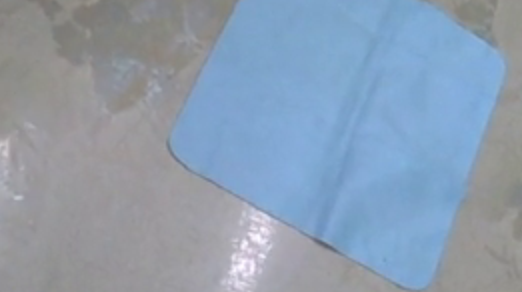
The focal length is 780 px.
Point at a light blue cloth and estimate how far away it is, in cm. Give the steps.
Location: (337, 111)
Edge pixels: (222, 36), (468, 169)
Size in pixels = sqrt((468 - 222)^2 + (169 - 36)^2) = 280 px
Real size ≈ 13.2 cm
Depth = focal length * real size / size in pixels = 780 * 13.2 / 280 = 36.8 cm
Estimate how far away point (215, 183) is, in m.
0.331
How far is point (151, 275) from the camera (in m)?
0.314
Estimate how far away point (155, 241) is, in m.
0.318
